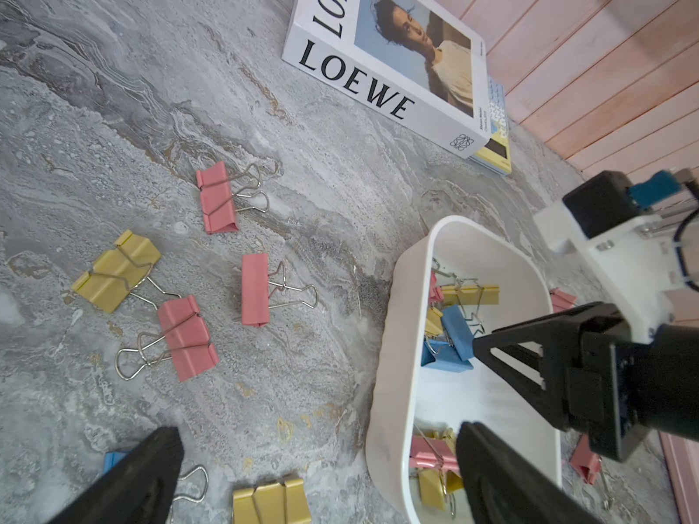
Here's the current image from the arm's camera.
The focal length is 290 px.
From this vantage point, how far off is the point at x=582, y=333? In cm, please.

18.5 cm

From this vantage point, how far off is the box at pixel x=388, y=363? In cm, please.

24.7 cm

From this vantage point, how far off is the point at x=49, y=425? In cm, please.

15.2 cm

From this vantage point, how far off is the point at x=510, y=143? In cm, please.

49.5 cm

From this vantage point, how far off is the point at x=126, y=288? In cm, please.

18.1 cm

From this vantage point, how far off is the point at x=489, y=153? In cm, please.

43.0 cm

